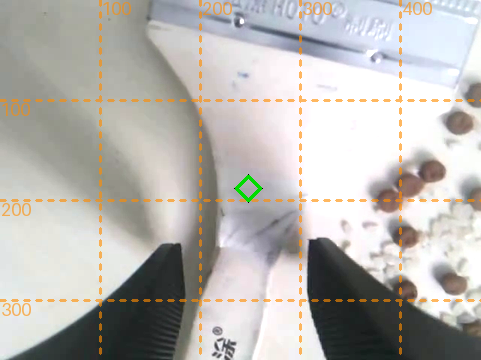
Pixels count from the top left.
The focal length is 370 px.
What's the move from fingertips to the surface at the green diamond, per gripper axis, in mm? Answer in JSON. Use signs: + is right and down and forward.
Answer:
{"right_mm": 1, "down_mm": -26, "forward_mm": 6}
